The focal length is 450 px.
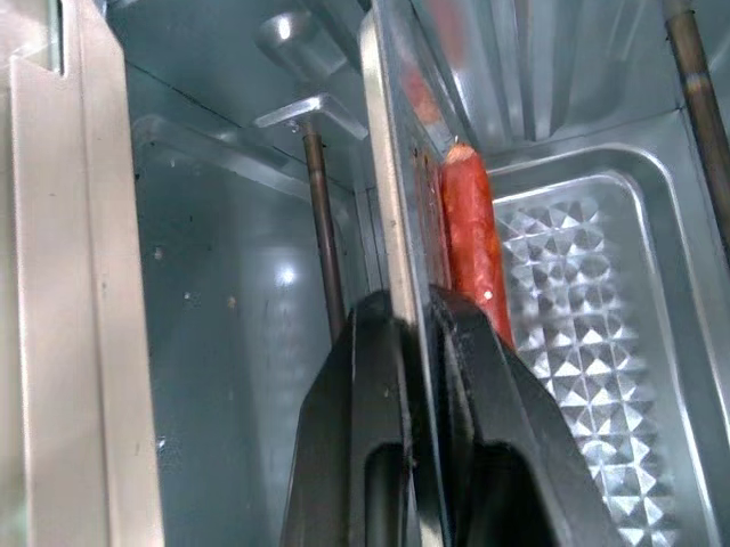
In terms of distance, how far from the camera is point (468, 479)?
6.2 centimetres

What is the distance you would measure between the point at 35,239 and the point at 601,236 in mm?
280

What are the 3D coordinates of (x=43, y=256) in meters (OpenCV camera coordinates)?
(-0.058, -0.003, 0.083)

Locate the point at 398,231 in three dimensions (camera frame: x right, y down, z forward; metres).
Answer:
(0.007, -0.007, 0.080)

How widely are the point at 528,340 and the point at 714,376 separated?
9.2cm

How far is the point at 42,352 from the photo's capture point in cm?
7.8

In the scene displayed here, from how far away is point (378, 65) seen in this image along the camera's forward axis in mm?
90

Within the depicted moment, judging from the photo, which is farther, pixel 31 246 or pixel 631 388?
pixel 631 388

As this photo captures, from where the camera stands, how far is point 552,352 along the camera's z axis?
0.265 m

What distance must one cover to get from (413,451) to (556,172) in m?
0.260

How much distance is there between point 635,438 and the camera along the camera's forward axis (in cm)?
24.3

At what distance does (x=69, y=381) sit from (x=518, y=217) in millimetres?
269

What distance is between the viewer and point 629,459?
243 millimetres

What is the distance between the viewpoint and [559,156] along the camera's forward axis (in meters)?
0.279

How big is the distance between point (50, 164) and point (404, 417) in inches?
3.26

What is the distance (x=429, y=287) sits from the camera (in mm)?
83

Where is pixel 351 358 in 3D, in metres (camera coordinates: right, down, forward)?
(-0.001, 0.013, 0.071)

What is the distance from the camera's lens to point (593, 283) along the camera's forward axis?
265mm

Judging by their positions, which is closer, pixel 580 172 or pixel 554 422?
pixel 554 422
